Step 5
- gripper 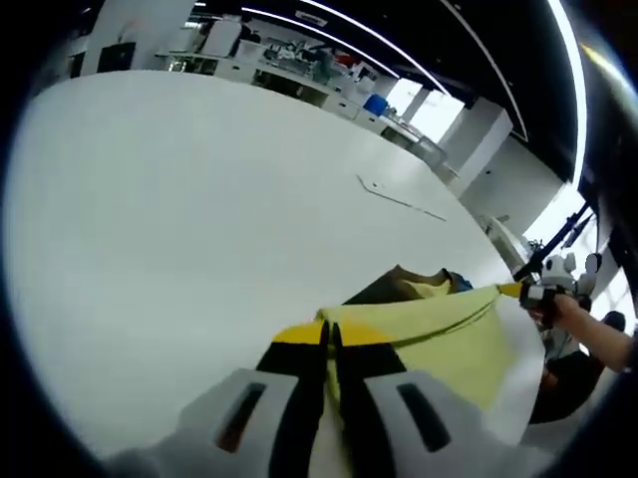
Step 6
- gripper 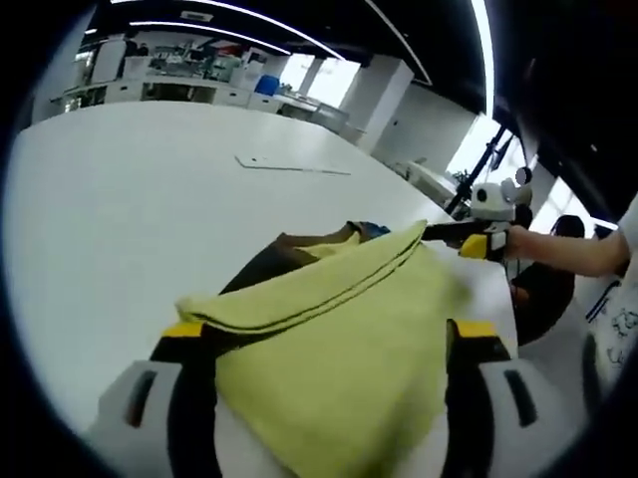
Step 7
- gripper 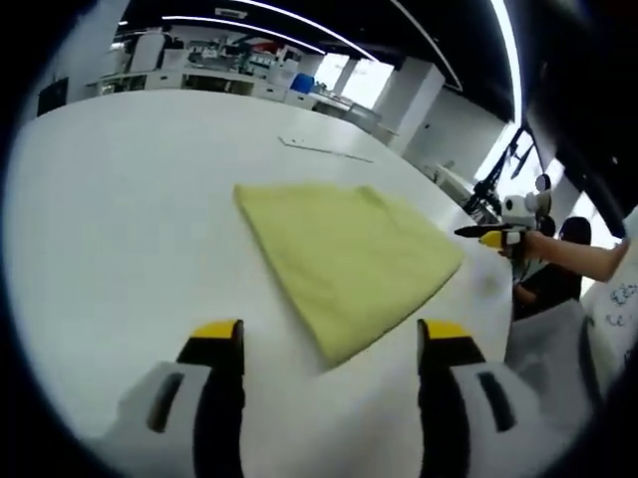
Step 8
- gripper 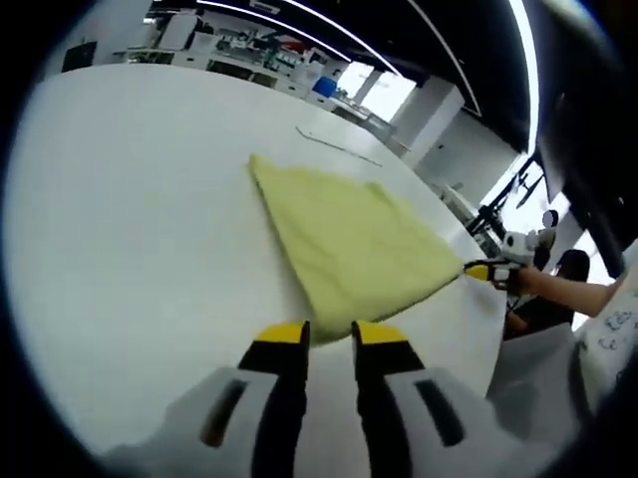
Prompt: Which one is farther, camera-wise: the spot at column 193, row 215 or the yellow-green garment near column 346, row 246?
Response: yellow-green garment near column 346, row 246

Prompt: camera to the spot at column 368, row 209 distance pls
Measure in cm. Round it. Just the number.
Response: 30

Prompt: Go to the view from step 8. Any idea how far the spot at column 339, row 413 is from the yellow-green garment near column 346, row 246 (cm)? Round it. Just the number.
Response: 15

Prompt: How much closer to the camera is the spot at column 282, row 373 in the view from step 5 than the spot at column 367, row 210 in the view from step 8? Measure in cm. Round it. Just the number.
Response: 23

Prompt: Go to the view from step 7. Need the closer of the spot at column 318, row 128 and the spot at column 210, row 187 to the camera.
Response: spot at column 210, row 187

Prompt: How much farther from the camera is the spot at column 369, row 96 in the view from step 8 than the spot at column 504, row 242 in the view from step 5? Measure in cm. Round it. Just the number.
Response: 385

